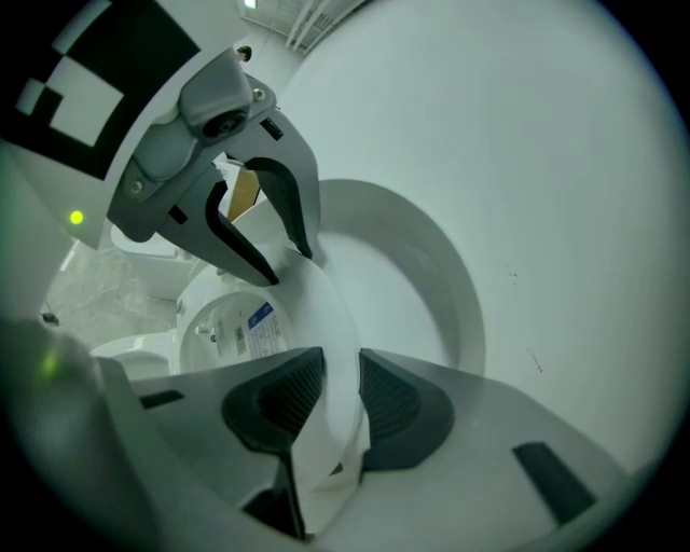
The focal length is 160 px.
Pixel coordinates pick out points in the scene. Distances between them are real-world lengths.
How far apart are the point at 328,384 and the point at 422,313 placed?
0.085 meters

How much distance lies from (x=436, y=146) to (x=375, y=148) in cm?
8.9

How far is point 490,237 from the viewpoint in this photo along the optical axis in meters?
0.103

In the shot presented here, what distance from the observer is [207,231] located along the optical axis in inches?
3.09

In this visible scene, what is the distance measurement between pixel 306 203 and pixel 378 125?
0.218 metres

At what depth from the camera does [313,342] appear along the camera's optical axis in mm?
118

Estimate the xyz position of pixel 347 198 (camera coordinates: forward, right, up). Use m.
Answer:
(0.139, 0.004, 0.065)

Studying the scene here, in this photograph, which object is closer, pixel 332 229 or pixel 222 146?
pixel 222 146

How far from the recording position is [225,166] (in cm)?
53.1

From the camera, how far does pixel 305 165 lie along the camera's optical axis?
98mm

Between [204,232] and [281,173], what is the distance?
0.061 m

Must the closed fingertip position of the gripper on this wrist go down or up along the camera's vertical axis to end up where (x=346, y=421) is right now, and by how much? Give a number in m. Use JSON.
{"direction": "down", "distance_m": 0.063}

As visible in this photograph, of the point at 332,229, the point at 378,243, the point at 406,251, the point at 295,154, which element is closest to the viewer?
the point at 295,154

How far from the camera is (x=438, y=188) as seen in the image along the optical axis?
0.136 meters

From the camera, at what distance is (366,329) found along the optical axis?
12.7 centimetres

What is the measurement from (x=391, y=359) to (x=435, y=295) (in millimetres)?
50

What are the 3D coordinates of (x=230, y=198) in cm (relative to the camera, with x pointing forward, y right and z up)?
(46.7, -39.2, 24.8)

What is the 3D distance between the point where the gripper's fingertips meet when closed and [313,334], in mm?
22

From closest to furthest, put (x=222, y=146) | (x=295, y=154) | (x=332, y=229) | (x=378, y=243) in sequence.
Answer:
(x=222, y=146), (x=295, y=154), (x=378, y=243), (x=332, y=229)

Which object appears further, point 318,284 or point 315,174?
point 318,284

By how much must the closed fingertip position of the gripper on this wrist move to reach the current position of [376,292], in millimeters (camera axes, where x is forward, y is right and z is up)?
(20, 33, 36)

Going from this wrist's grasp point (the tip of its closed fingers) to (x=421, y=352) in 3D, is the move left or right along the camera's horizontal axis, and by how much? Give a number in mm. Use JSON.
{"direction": "right", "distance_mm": 60}

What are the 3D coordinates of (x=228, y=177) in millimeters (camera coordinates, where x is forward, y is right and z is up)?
(509, -457, 369)

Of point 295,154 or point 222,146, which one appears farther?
point 295,154

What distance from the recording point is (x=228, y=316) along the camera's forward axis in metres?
0.288

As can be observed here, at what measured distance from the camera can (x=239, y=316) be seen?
0.839 ft

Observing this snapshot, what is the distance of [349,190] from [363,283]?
0.082m
